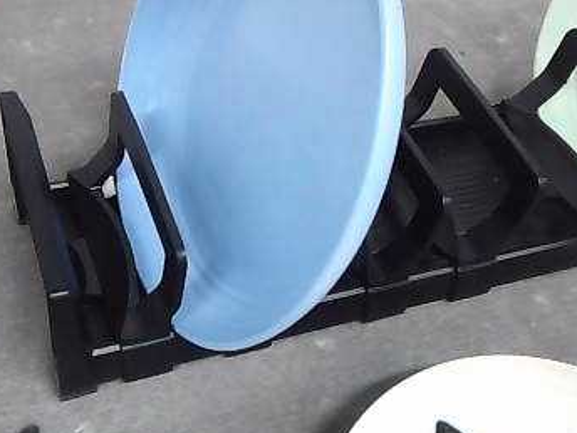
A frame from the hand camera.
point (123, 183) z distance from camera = 39.4 cm
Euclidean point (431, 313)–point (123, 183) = 17.7 cm
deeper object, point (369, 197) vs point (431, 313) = point (431, 313)
